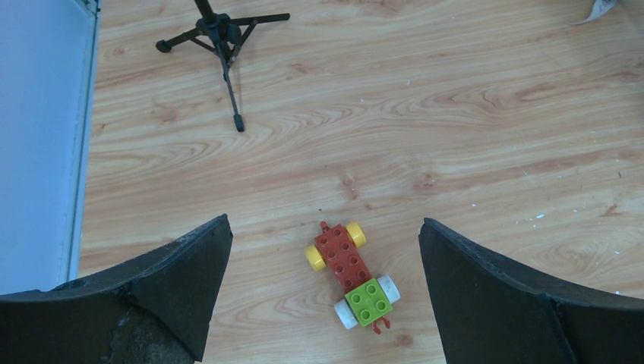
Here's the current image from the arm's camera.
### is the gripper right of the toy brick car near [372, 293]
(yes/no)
No

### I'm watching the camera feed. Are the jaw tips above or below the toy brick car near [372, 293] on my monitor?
Above

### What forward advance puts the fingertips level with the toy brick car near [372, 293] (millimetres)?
28 mm

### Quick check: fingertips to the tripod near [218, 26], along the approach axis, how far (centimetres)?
30 cm

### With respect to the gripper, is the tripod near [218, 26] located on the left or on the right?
Left

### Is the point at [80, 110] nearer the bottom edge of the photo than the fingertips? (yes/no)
No

